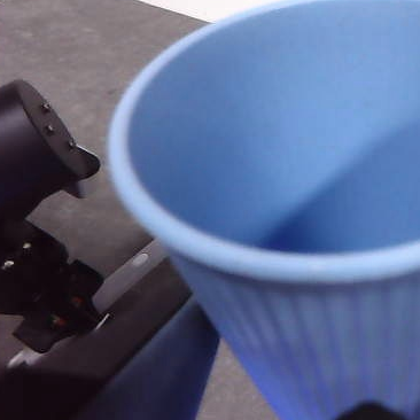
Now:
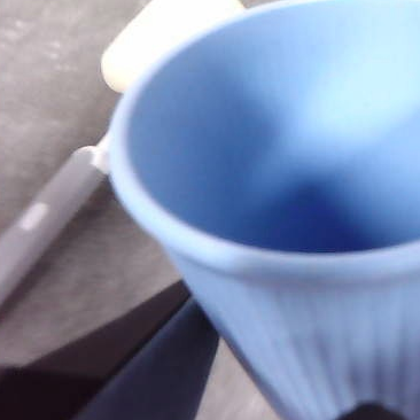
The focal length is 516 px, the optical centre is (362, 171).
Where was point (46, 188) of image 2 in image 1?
[143, 251]
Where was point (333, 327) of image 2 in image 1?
moved
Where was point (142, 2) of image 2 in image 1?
hidden
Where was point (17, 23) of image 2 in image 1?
hidden
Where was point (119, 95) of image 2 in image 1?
hidden
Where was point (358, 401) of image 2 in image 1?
moved
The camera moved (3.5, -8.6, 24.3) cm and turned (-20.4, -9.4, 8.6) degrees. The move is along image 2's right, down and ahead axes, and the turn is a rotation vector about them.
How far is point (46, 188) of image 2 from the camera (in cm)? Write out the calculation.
In image 1: (143, 251)
Lens distortion: small
Corrected for the turn = (143, 251) rotated by (20.4, 9.4, -8.6) degrees = (238, 91)
Parallax in x = 238 − 46 = 192 px
Pixels from centre = 238 − 362 = -124 px
Depth = (focal length × move right − pixels from centre × move ahead) / parallax = (516 × 3.5 − (-124) × 24.3) / 192 = (1806 − (-3013.2)) / 192 = 4819.2 / 192 = 25.1 cm
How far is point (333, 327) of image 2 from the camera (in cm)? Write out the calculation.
In image 1: it moved, so can't triangulate
Depth ≈ 6.7 cm
